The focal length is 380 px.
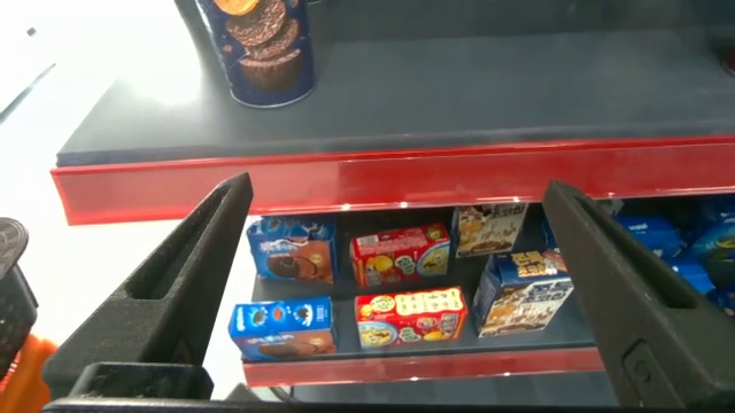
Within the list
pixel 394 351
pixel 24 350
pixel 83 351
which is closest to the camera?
pixel 83 351

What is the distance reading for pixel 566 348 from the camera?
1.787 ft

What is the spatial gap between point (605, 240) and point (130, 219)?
26.6cm

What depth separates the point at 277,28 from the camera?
0.23 metres

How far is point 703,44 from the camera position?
321mm

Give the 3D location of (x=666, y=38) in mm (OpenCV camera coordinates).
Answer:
(264, -152, 327)

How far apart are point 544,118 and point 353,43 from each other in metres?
0.17

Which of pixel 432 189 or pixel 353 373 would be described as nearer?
pixel 432 189

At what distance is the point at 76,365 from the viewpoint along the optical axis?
6.4 cm

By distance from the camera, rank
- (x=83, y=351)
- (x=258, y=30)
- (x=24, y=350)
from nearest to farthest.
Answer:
(x=83, y=351)
(x=258, y=30)
(x=24, y=350)

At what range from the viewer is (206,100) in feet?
0.90

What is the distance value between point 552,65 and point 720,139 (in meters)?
0.12

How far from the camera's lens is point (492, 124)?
0.24 m

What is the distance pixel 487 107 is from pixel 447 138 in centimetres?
4.6

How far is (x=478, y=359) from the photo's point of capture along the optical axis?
0.54 meters

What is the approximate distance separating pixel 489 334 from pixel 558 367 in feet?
0.38

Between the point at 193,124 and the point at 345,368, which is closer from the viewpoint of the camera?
the point at 193,124

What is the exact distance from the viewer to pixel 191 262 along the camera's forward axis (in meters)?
0.09

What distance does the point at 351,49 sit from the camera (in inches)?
12.61

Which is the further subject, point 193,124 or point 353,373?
point 353,373

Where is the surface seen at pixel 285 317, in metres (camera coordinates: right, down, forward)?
(-0.106, 0.138, 0.487)

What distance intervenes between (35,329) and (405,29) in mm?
404

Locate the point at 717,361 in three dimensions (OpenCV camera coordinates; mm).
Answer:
(61, 26, 65)
